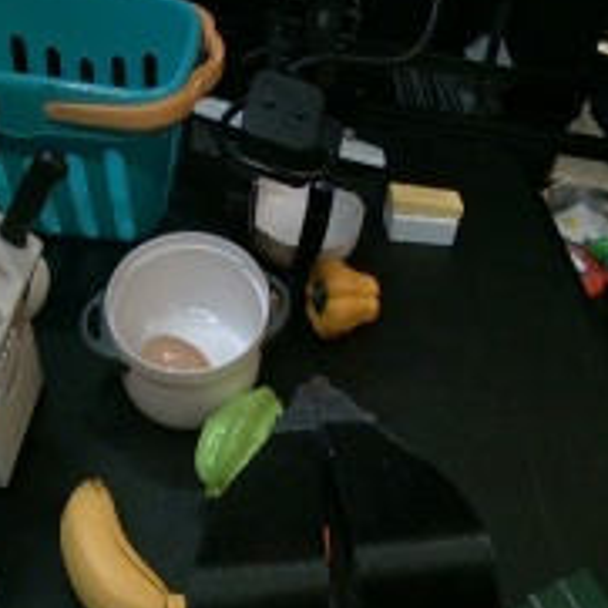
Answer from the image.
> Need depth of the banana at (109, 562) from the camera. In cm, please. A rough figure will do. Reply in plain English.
In this image, the depth of the banana at (109, 562) is roughly 27 cm.
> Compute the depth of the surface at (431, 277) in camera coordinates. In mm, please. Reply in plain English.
The surface at (431, 277) sits 494 mm from the camera.
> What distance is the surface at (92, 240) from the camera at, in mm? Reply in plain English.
The surface at (92, 240) lies at roughly 464 mm from the camera.
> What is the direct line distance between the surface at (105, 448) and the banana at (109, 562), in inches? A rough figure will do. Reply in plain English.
distance from the surface at (105, 448) to the banana at (109, 562) is roughly 3 in
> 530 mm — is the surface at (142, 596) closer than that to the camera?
yes
